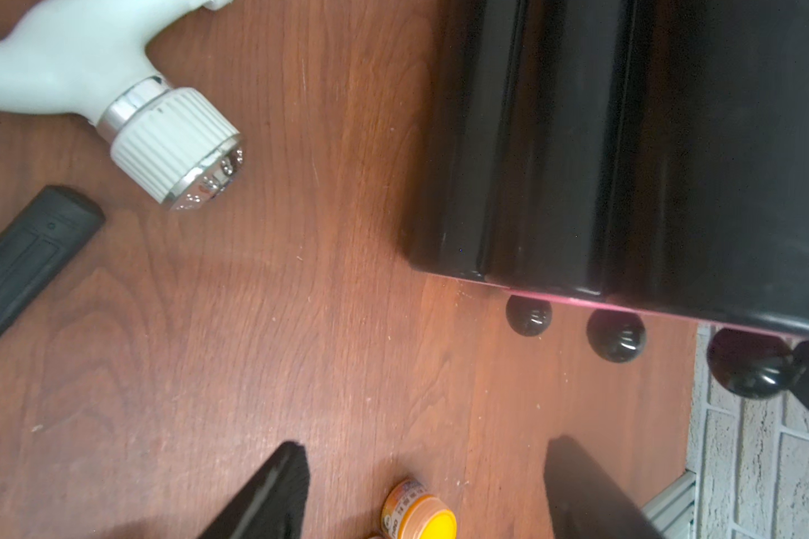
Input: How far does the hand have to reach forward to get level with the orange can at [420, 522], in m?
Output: About 0.057 m.
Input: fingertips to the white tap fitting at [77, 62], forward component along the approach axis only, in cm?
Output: About 6.4 cm.
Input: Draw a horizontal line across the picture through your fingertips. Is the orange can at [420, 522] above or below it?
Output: Below.
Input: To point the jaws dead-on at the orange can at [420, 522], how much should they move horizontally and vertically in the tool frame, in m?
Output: Left by 0.006 m, down by 0.140 m.
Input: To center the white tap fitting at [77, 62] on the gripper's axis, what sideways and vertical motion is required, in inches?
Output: Left by 4.3 in, up by 3.2 in.
